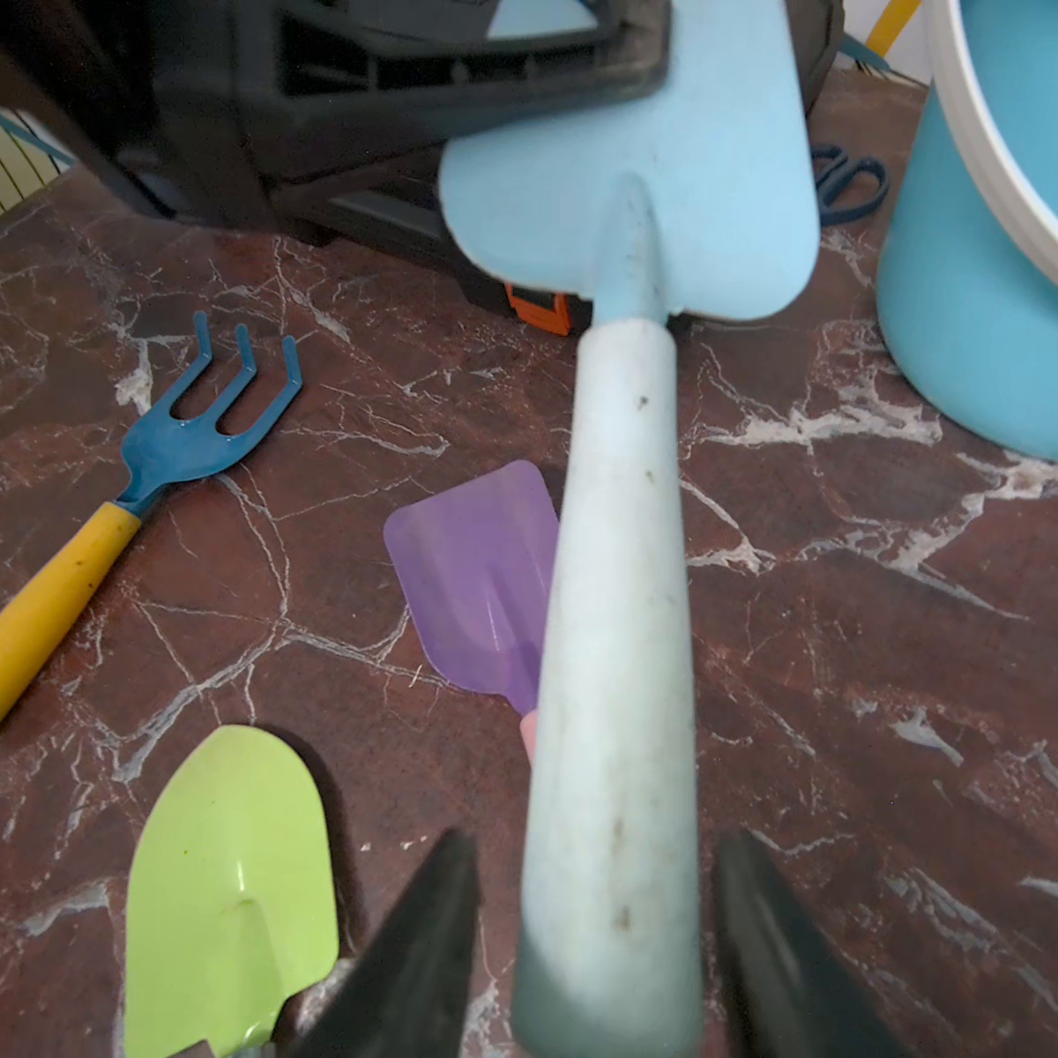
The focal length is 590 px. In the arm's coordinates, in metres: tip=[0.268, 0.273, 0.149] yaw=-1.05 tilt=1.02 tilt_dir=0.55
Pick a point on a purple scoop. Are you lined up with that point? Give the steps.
Purple scoop: pixel (469, 541)
Where the gripper would land if lowered straight down: (615, 889)
Gap right in the image ~ -0.062 m
Gap up in the image ~ 0.125 m
Image right, in the arm's axes = (cos(yaw), sin(yaw)) = (cos(-1.05), sin(-1.05)) = (0.498, -0.867)
Image up, in the arm's axes = (-sin(yaw), cos(yaw)) = (0.867, 0.498)
Move = gap right * image right + gap up * image up = -0.062 * (0.498, -0.867) + 0.125 * (0.867, 0.498) = (0.077, 0.116) m
New position = tip + move = (0.268, 0.273) + (0.077, 0.116) = (0.345, 0.389) m
Length of the move = sqrt(0.077**2 + 0.116**2) = 0.139 m
Lined up (within 0.02 m)? 0.139 >= 0.02, so no
